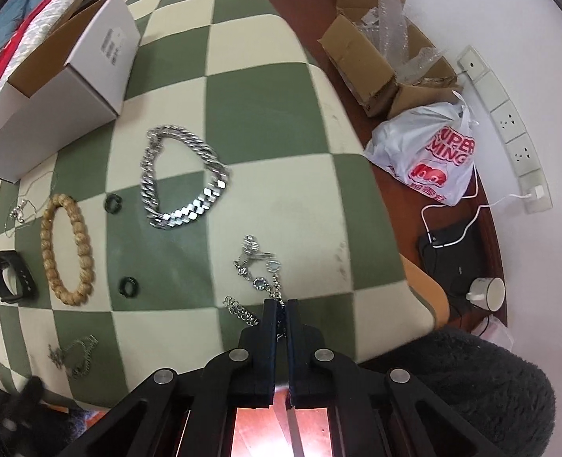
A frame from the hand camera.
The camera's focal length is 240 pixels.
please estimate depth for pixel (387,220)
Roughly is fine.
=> 13 centimeters
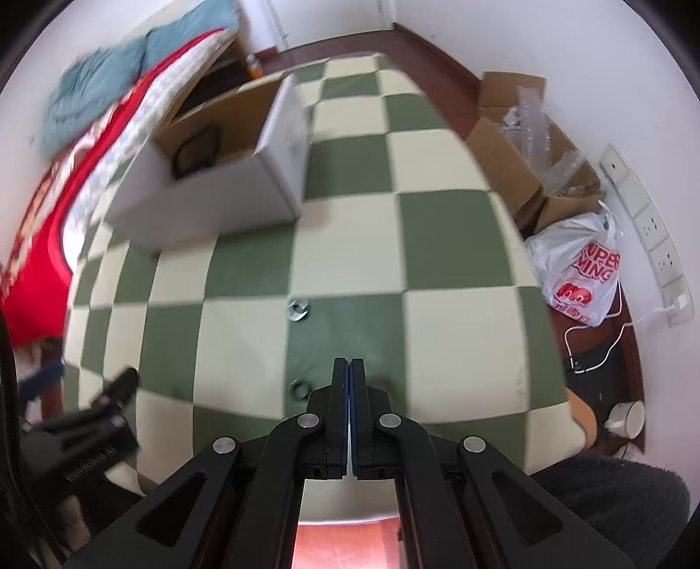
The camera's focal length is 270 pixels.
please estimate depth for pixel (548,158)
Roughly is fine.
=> 52 centimeters
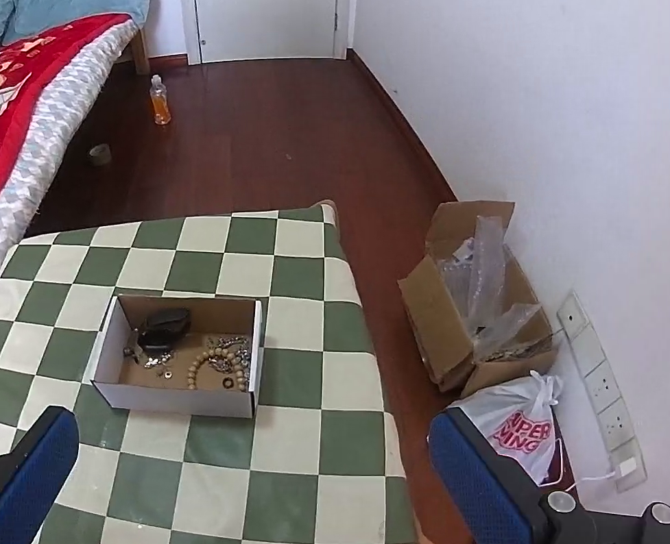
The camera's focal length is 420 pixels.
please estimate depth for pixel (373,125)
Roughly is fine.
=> 177 centimeters
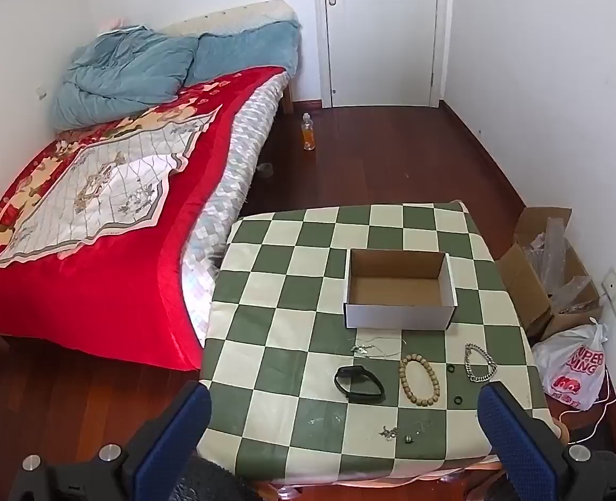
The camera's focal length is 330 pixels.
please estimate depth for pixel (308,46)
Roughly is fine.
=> 200 centimeters
